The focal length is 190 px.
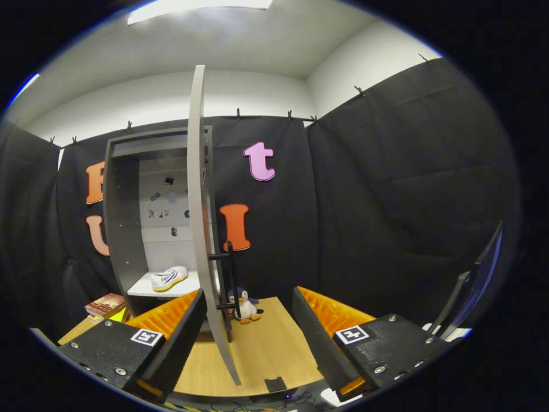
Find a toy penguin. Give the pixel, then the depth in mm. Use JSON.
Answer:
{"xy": [244, 305], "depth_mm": 721}

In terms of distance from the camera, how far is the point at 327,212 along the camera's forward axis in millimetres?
1124

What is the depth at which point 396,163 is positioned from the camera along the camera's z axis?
0.70 metres

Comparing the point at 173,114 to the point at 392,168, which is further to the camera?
the point at 173,114

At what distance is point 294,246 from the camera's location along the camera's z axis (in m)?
1.08

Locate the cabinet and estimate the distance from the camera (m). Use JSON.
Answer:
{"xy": [126, 229], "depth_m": 0.534}

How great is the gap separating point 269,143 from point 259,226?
0.58 metres

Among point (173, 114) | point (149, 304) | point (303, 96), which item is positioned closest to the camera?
point (149, 304)

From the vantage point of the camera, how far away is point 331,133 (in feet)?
3.61

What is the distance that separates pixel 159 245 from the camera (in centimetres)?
71.7

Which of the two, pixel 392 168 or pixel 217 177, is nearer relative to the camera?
pixel 392 168

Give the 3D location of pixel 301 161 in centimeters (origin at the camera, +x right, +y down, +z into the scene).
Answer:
(17.6, -32.4, 114.8)

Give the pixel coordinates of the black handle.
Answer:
(230, 280)

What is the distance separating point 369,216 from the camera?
0.86m

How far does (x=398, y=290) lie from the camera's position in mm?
656

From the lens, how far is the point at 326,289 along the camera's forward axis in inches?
41.72

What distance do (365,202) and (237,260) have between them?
78.1cm

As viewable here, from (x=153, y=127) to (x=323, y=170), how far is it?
43.81 inches

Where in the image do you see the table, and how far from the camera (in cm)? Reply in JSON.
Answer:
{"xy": [263, 349], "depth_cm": 50.5}

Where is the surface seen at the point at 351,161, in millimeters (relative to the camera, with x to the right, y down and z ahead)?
(440, -287, 975)

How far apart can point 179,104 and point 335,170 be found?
4.434ft

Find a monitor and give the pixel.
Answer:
[474,286]
